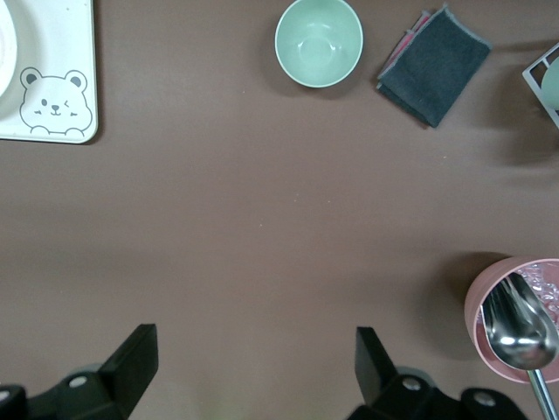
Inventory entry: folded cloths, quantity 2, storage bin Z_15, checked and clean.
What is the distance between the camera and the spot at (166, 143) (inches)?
21
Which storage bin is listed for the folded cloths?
The folded cloths are listed in storage bin Z_15.
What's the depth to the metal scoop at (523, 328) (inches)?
20
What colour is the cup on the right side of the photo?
The cup is pink.
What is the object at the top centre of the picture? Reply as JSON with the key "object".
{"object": "bowl"}
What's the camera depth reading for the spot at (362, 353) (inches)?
5
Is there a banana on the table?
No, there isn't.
